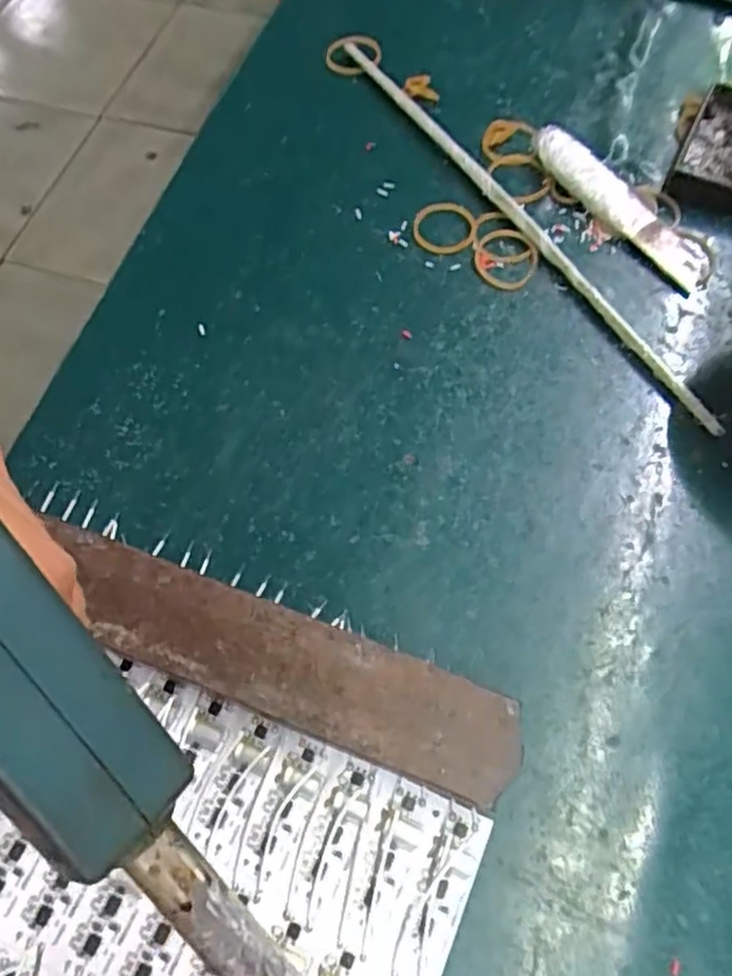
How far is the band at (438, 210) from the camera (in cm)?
32.2
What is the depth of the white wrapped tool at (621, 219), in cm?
31.5
